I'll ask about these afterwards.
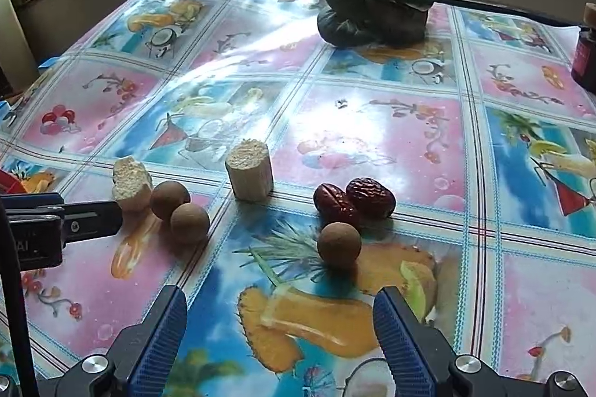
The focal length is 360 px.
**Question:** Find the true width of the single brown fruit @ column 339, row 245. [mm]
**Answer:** 21 mm

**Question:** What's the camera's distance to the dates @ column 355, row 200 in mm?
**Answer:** 187 mm

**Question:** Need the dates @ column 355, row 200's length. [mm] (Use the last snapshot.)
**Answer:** 29 mm

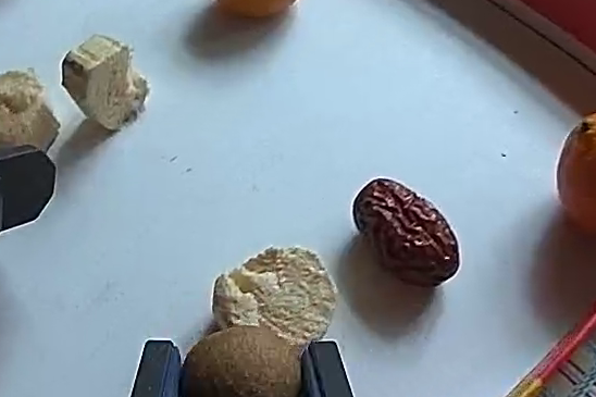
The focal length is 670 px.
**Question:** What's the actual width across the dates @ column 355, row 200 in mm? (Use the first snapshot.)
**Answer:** 20 mm

